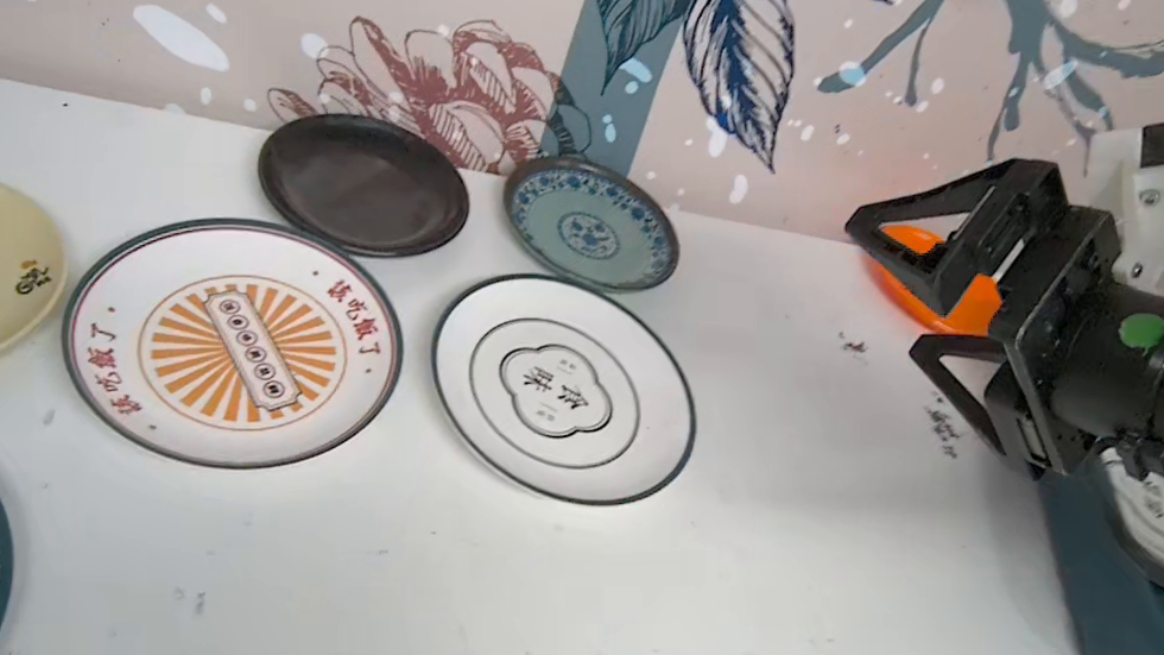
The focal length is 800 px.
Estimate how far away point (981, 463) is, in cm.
63.8
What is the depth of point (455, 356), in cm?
52.1
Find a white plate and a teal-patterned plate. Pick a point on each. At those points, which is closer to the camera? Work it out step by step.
White plate: at (561, 385), depth ≈ 53.9 cm
Teal-patterned plate: at (593, 226), depth ≈ 66.7 cm
Compare the depths: 53.9 < 66.7
Closer to the camera: white plate
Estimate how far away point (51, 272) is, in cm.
44.9
